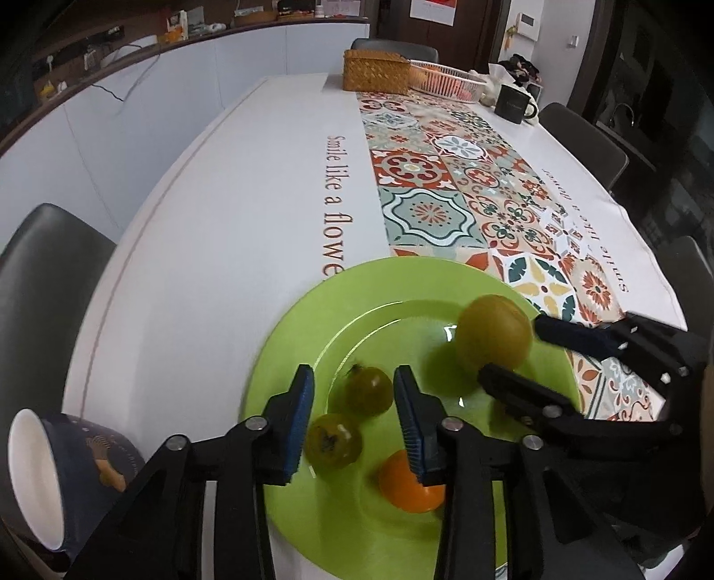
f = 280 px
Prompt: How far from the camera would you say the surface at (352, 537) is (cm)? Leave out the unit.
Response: 10.4

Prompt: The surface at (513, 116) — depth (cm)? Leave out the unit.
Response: 51.2

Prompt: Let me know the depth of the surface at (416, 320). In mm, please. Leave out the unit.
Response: 184

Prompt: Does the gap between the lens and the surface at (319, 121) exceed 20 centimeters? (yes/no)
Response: yes

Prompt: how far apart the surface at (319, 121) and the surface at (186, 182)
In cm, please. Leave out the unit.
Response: 24.0

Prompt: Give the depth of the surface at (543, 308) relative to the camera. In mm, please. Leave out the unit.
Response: 205

